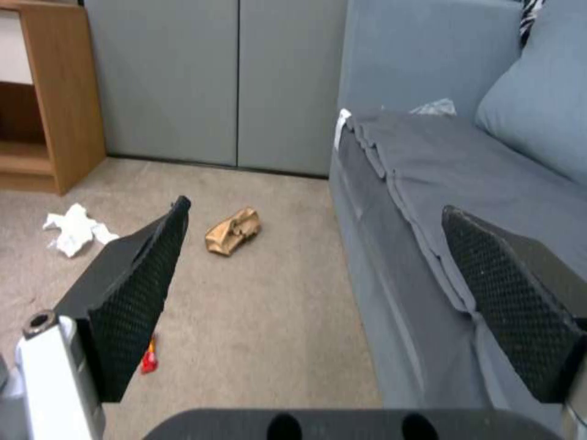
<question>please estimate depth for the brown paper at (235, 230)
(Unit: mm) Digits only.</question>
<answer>870</answer>
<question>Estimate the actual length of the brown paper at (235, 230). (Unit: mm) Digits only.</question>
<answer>177</answer>
